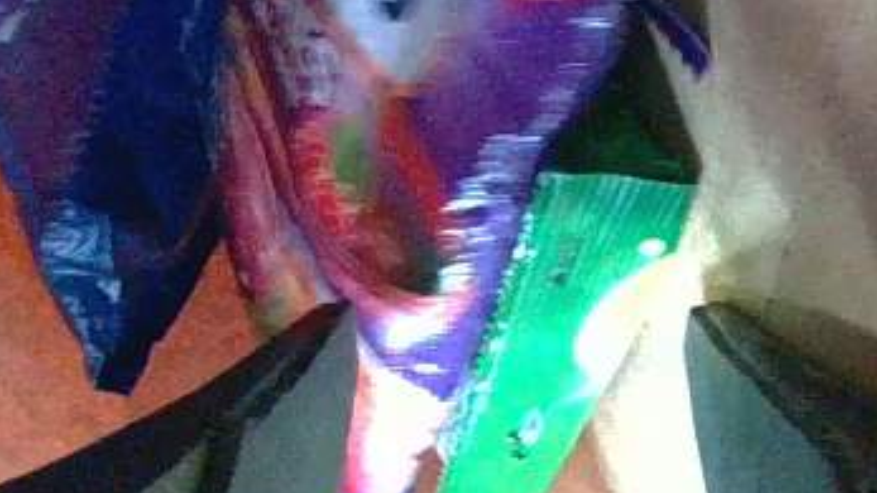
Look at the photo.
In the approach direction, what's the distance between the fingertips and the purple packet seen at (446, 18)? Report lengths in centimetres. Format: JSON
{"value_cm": 1.9}
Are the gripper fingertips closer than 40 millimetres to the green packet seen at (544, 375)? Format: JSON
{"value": true}
